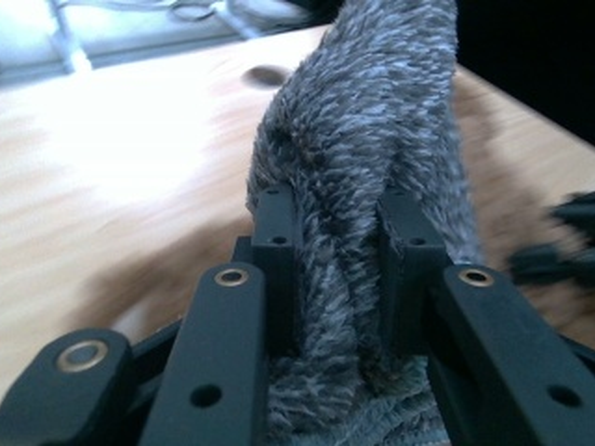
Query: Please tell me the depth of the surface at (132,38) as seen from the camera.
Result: 169.6 cm.
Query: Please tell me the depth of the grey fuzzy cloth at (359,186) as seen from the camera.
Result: 10.1 cm.
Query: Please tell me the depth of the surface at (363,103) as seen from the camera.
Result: 10.7 cm.
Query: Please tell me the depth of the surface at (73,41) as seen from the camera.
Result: 160.9 cm.
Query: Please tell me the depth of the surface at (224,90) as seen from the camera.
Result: 43.1 cm.
